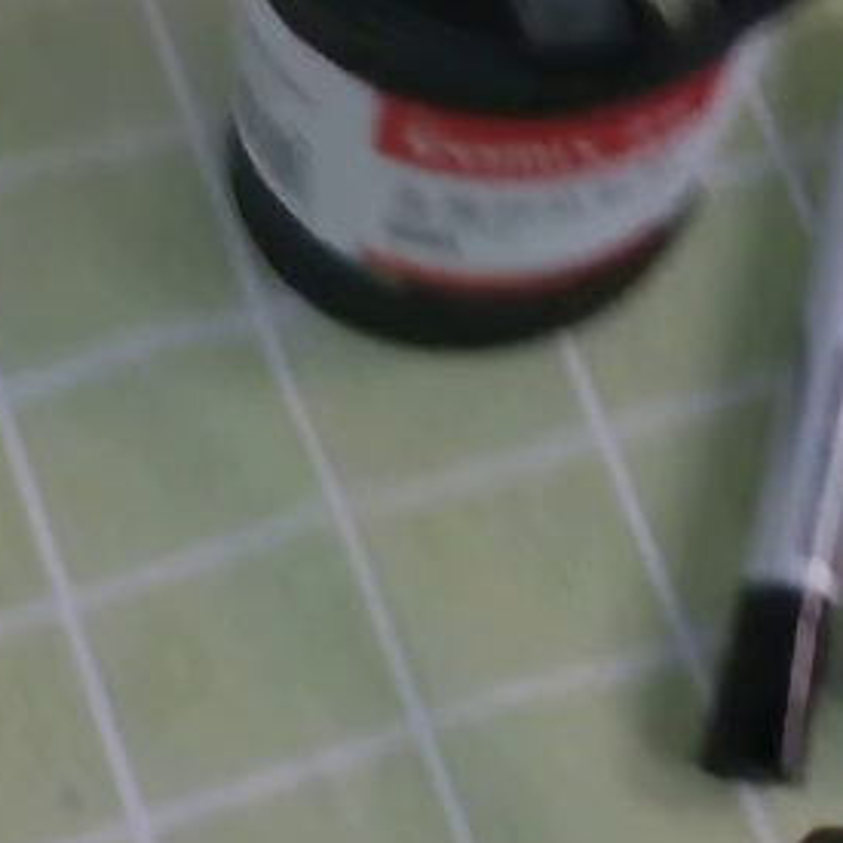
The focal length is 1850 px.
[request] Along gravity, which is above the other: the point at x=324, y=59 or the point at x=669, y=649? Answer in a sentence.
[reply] It's the point at x=324, y=59.
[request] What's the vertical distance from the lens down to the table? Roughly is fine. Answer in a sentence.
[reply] The camera is at 293 mm.
